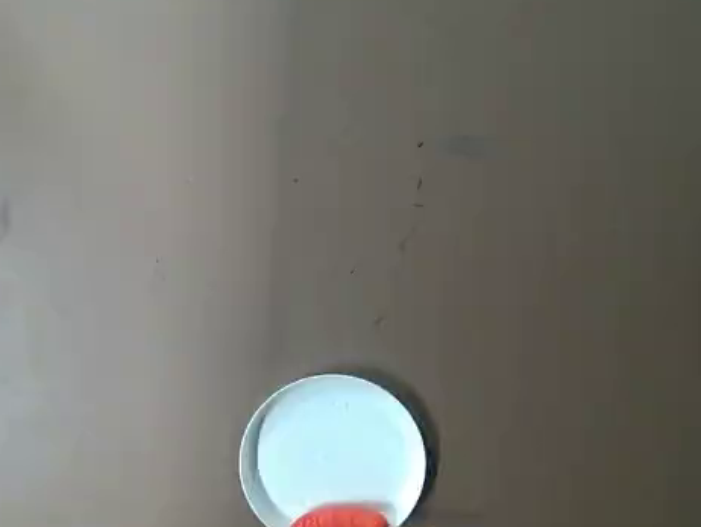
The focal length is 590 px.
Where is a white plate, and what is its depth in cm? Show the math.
Location: (333, 439)
Edge pixels: (240, 466), (424, 446)
Span in the image = sqrt((424 - 240)^2 + (466 - 446)^2) = 185 px
True span ≈ 18.4 cm
Depth = focal length * true span / span in the image = 590 * 18.4 / 185 = 58.7 cm
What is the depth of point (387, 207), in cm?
56.2
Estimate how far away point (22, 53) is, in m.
0.55
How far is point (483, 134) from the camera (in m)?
0.55
